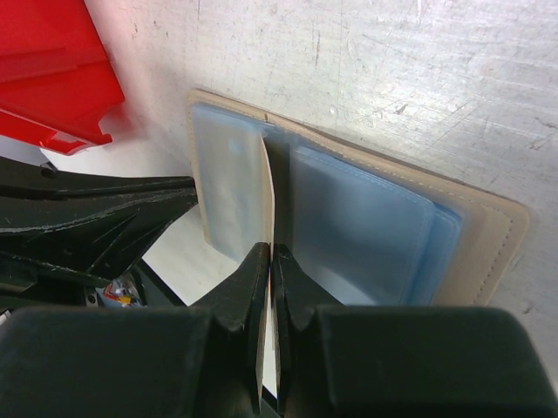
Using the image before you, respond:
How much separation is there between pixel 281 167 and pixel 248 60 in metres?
0.05

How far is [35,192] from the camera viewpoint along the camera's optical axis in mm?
174

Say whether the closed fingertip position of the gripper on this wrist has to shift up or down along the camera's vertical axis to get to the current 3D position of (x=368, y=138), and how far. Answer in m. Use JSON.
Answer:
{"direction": "up", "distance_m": 0.042}

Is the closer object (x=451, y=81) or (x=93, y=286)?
(x=451, y=81)

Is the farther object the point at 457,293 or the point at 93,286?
the point at 93,286

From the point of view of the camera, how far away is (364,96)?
4.40 inches

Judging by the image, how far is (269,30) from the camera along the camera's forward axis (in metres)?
0.13

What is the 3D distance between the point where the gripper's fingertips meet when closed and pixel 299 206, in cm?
2.4

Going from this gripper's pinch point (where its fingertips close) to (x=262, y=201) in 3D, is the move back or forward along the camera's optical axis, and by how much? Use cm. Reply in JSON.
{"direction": "forward", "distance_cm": 2.2}

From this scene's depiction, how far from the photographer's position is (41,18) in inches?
8.22

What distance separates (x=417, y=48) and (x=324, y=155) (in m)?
0.05

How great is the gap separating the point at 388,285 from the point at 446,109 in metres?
0.07

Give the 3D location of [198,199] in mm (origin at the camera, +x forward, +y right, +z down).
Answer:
(220, -50, -5)

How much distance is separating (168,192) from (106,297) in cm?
41.4

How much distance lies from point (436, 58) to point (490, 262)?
63mm

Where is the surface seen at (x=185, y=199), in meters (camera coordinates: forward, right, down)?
(0.214, -0.057, -0.005)

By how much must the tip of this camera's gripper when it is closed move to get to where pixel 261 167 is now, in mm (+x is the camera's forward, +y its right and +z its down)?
(11, -5, -37)

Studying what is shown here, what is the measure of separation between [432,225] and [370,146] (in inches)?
1.31

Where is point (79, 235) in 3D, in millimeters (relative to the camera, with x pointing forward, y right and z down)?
(190, -110, 16)

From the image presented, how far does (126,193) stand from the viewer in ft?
0.64

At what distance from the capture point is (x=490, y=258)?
0.10 m

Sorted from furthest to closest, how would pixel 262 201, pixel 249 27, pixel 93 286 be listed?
pixel 93 286 > pixel 262 201 > pixel 249 27

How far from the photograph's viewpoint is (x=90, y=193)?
0.19m

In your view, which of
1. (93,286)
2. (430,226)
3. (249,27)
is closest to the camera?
(430,226)

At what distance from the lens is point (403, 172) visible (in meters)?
0.11

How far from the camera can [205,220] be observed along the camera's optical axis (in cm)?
22.7

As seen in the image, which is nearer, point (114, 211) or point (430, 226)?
point (430, 226)
